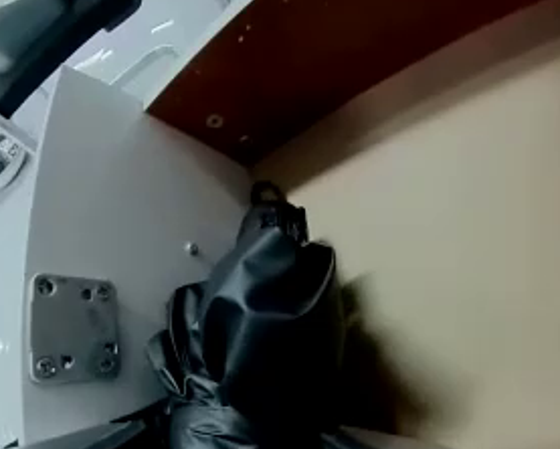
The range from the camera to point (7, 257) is 92.9cm.
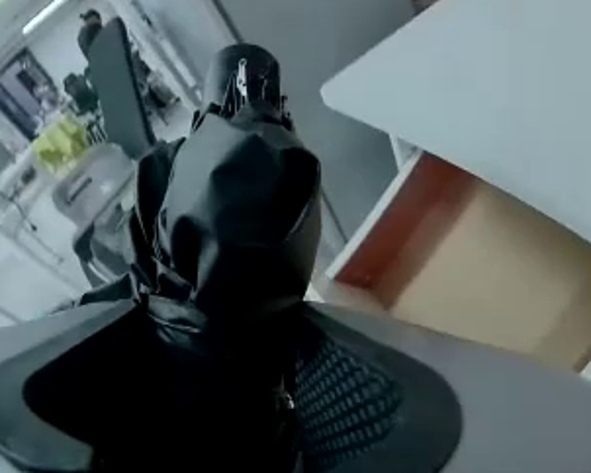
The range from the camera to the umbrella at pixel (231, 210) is 7.0cm.
